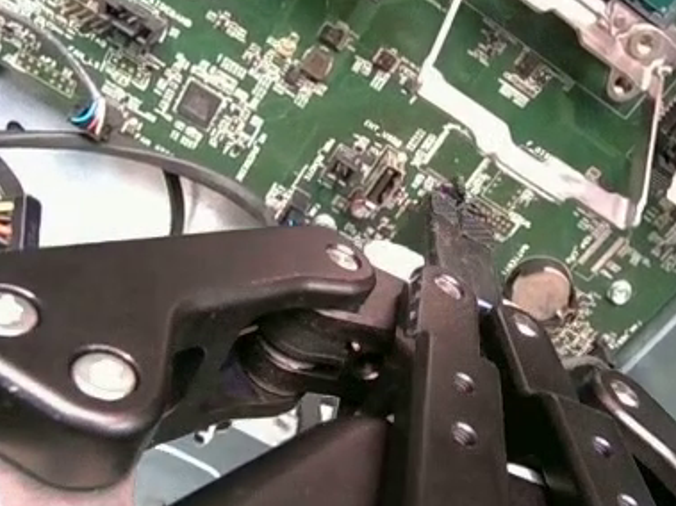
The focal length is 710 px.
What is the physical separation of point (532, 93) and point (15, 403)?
0.572ft

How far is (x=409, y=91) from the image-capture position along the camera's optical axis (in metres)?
0.208

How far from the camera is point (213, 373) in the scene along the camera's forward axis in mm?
102

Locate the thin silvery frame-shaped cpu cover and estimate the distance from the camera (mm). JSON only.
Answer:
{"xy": [521, 150], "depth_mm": 207}

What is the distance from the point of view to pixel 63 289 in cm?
7.9

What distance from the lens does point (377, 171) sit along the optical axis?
210 mm

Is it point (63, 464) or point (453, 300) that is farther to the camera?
point (453, 300)

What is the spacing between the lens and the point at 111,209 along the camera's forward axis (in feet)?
0.822

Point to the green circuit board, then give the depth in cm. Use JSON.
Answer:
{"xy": [236, 16], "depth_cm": 20.4}

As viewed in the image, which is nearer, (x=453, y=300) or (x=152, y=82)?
(x=453, y=300)

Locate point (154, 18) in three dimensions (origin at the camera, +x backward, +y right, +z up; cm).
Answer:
(-20.4, -5.1, 6.6)

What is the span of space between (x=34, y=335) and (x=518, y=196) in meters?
0.173

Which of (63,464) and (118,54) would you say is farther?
(118,54)

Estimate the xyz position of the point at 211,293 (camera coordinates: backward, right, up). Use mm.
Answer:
(-91, -16, -5)

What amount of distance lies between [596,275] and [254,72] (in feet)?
0.416

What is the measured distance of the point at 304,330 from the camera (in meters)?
0.111

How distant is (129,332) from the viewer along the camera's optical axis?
78 millimetres

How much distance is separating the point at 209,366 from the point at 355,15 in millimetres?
132

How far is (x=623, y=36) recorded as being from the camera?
0.617ft
